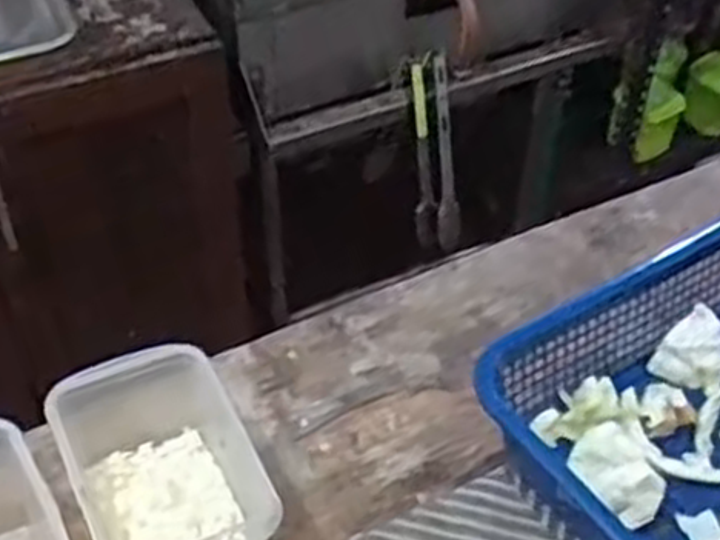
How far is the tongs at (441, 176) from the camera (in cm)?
145.4
